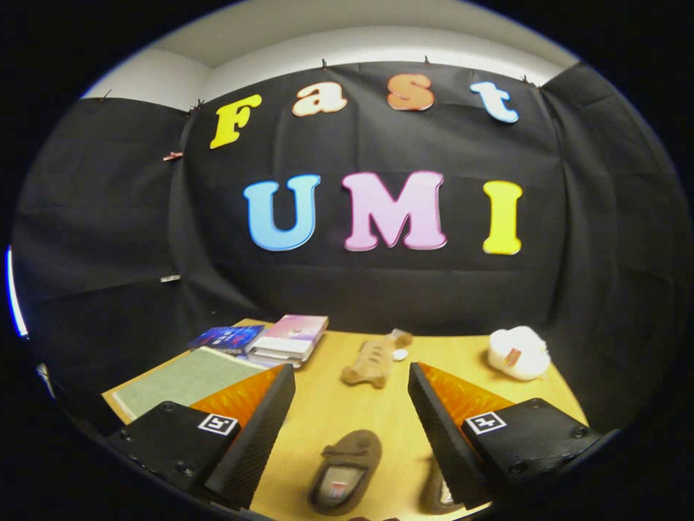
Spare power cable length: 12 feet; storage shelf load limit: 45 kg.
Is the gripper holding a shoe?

No, the gripper's jaws are open and empty.

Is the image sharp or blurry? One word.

Blurry

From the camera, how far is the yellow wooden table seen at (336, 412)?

approximately 0.411 metres

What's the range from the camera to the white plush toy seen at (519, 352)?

approximately 0.395 metres

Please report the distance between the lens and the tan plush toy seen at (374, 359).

approximately 0.536 metres

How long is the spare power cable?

The spare power cable is 12 feet long.

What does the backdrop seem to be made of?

The backdrop seems to be made of black fabric.

